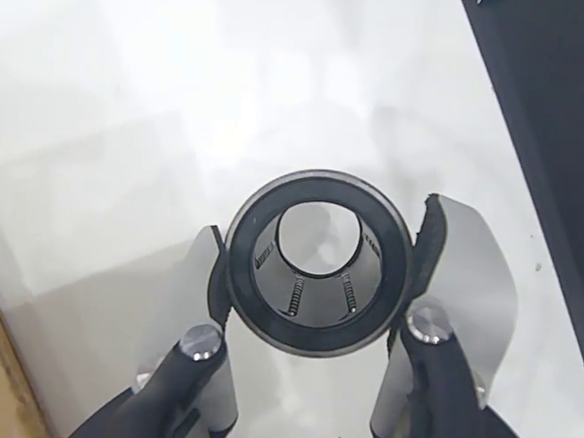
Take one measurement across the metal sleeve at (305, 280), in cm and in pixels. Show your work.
Physical size: about 5.2 cm
Endpoints: (262, 338), (375, 188)
Size in the image = sqrt((375 - 262)^2 + (338 - 188)^2) = 188 px
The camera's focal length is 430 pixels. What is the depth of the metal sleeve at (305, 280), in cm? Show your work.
Depth = focal length * physical size / size in the image = 430 * 5.2 / 188 = 11.9 cm
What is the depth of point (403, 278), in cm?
11.4
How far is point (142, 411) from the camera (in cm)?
7.6
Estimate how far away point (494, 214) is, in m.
0.210
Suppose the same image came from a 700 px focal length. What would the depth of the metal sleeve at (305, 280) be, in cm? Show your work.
Depth = focal length * physical size / size in the image = 700 * 5.2 / 188 = 19.4 cm
